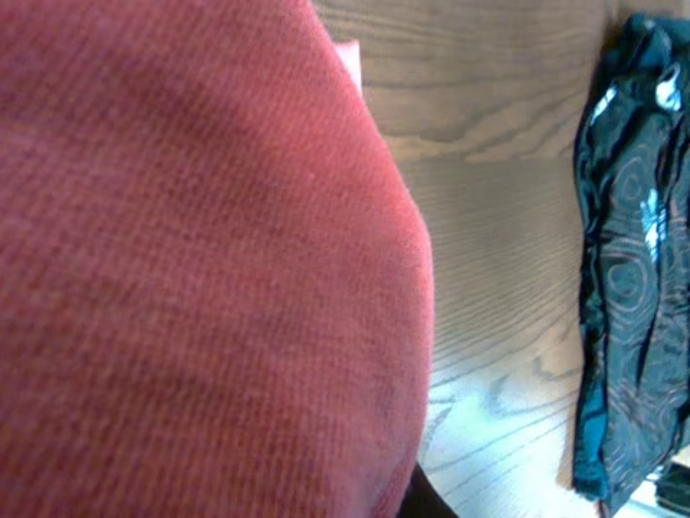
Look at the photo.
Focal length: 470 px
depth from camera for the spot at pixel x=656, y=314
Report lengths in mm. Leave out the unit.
504
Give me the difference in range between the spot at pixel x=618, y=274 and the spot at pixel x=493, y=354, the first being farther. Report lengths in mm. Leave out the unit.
80
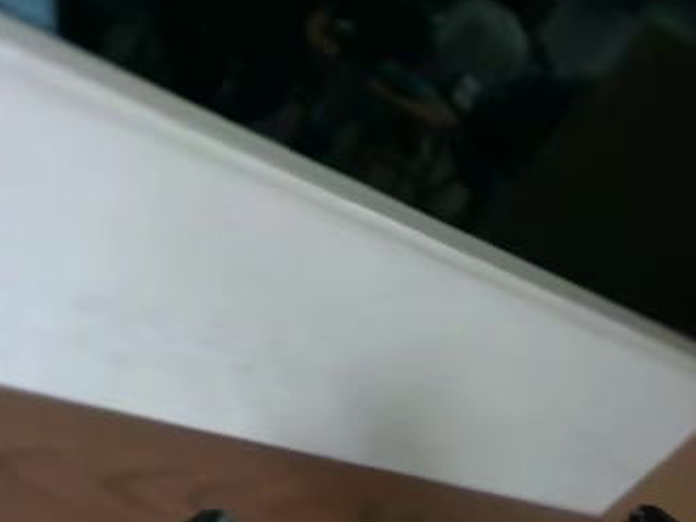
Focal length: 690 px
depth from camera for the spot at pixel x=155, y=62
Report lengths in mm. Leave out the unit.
736
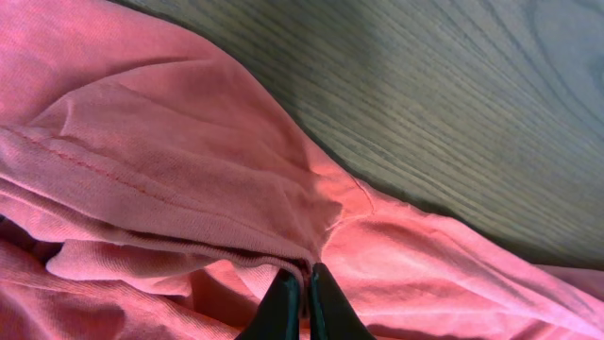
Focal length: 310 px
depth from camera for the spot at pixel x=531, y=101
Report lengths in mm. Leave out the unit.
248
